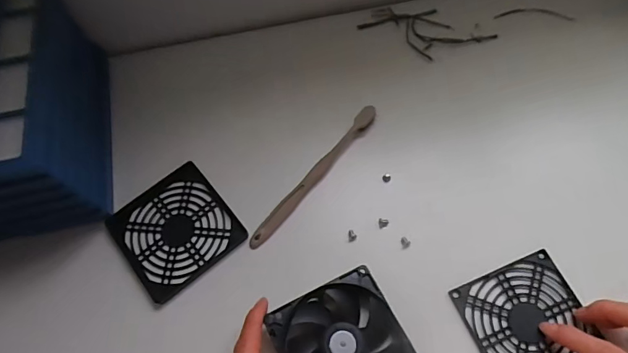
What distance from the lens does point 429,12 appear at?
0.484 meters

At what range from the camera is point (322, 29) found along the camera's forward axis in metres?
0.481

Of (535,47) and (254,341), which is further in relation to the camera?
(535,47)

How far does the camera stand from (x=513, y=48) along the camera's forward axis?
464 millimetres

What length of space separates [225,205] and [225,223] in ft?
0.054

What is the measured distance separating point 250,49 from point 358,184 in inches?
7.58

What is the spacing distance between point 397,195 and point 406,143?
0.055 meters

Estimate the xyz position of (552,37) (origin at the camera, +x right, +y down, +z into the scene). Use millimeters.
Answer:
(257, -150, 471)

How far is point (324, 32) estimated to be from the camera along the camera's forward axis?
47.8 cm

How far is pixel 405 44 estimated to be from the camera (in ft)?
1.528

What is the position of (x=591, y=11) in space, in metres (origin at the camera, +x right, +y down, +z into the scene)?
(0.301, -0.179, 0.473)

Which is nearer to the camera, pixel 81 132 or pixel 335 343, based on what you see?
pixel 335 343

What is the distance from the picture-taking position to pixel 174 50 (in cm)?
46.7

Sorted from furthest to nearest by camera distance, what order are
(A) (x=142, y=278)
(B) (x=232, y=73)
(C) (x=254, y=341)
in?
(B) (x=232, y=73) → (A) (x=142, y=278) → (C) (x=254, y=341)

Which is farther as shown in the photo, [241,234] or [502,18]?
[502,18]

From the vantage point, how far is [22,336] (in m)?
0.699

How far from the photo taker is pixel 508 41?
46.5 cm

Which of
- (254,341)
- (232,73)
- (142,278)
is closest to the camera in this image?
(254,341)

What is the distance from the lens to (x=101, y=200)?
1.295 feet

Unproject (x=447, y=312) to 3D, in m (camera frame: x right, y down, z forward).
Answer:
(0.109, 0.111, 0.357)

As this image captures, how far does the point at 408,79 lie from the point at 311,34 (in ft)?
0.381

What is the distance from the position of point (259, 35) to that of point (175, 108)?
0.123 meters

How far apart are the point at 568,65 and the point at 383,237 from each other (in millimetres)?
280
